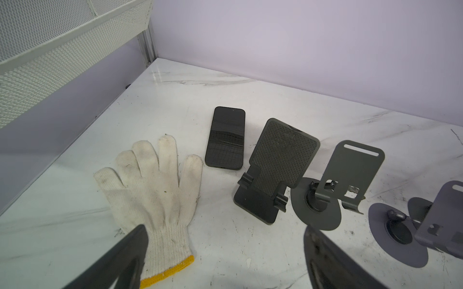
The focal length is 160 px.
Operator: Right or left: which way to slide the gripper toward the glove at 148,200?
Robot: left
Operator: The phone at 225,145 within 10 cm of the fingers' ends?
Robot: No.
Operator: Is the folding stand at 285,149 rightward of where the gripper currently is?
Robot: Yes.
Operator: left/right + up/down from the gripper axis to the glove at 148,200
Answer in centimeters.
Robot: left by 12.2, down by 9.8
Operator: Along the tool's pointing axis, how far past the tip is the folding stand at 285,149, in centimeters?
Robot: 12.5
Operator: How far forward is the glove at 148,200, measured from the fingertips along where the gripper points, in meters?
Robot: 0.122
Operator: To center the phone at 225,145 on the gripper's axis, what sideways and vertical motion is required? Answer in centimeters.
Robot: left by 0.5, down by 6.5
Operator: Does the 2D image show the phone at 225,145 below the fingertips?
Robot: No.
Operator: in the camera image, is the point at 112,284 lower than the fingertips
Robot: Yes.
